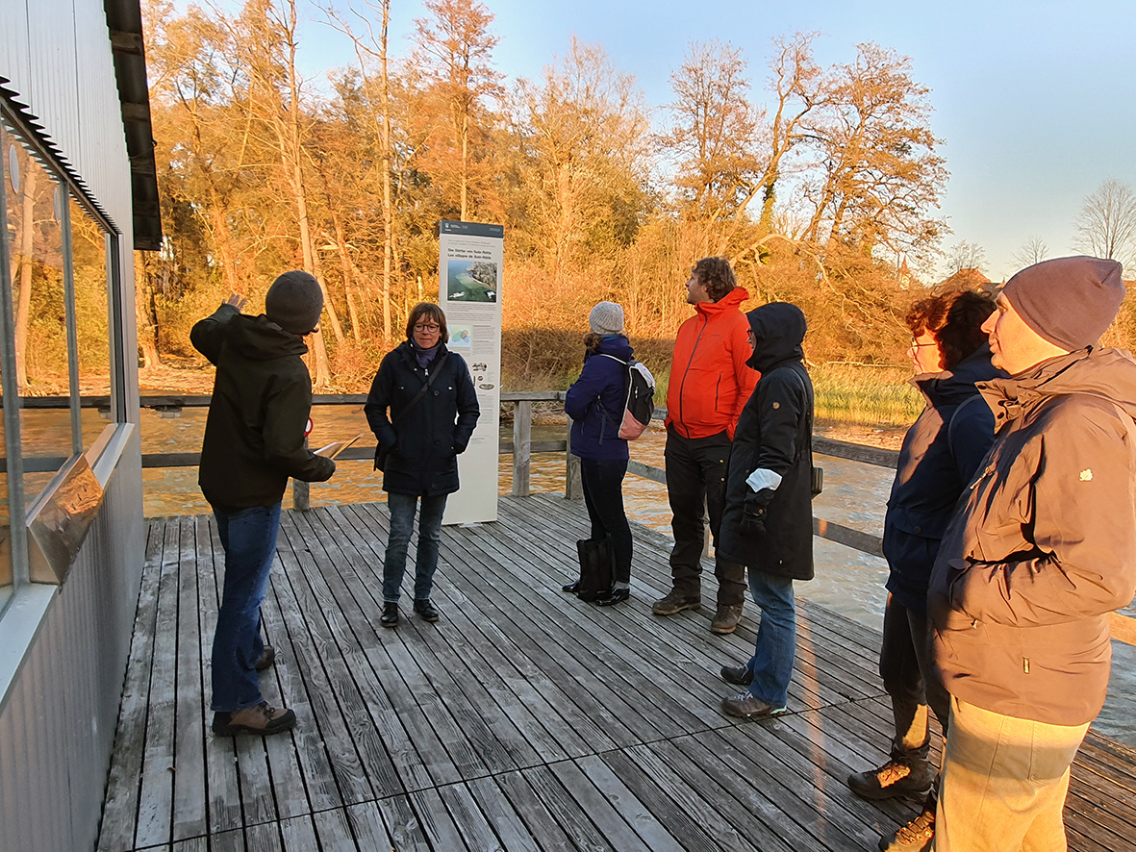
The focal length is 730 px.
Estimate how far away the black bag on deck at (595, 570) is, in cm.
412.5
